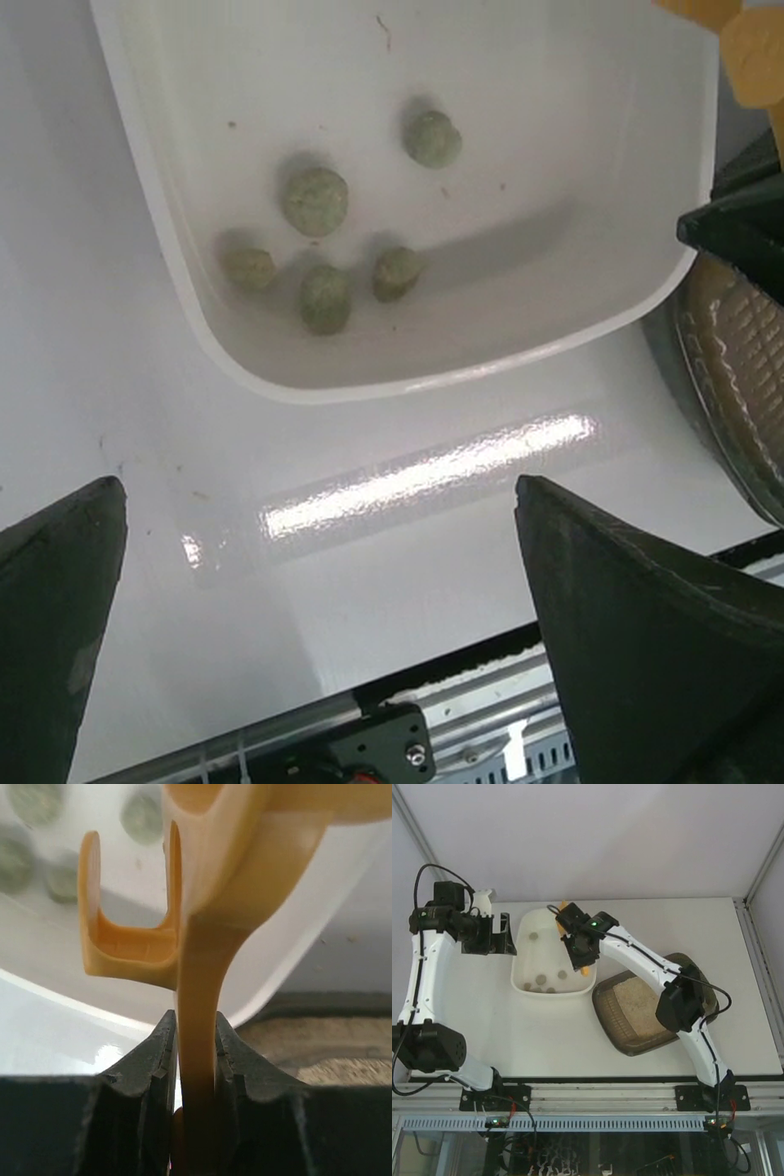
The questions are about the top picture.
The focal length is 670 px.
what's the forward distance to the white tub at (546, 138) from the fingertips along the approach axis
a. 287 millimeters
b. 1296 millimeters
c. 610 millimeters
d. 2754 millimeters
a
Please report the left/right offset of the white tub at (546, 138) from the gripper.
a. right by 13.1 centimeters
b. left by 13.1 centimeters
a
